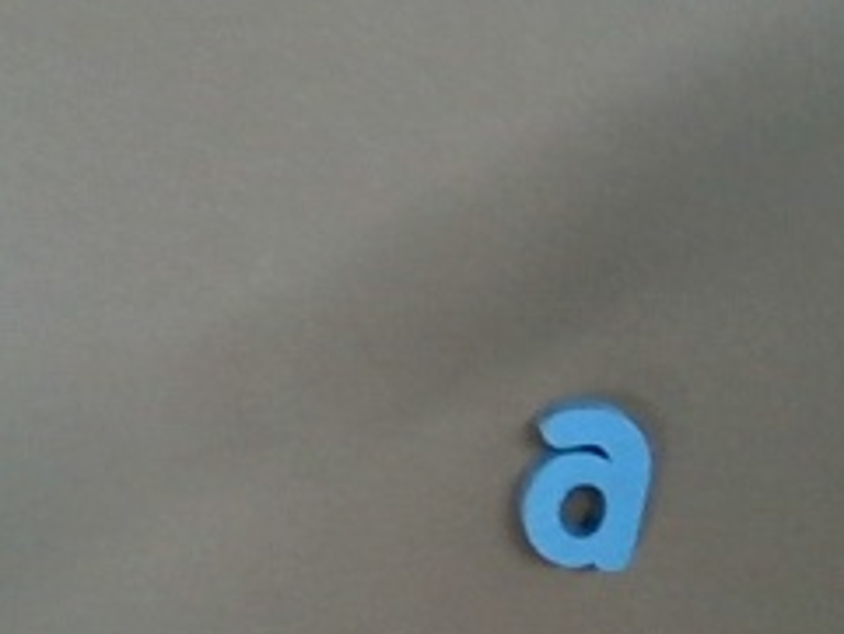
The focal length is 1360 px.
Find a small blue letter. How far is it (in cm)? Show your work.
Pixel: (604, 457)
Edge pixels: (569, 564), (605, 403)
Size in the image = √((605 - 569)² + (564 - 403)²) = 165 px
Actual size ≈ 3.4 cm
Depth = focal length × actual size / size in the image = 1360 × 3.4 / 165 = 28.0 cm
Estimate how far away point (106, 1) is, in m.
0.255
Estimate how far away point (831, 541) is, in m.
0.285
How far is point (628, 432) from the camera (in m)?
0.271
